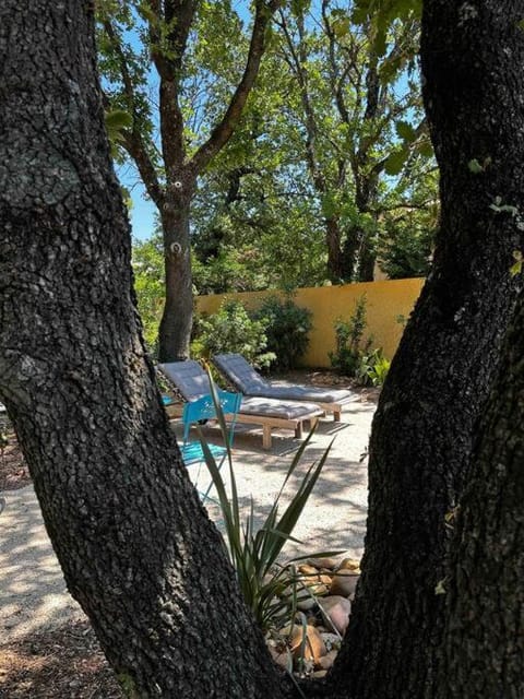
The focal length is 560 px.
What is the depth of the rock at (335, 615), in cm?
255.9
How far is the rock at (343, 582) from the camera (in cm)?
285.4
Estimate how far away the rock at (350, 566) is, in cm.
308.4
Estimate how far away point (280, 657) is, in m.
2.195
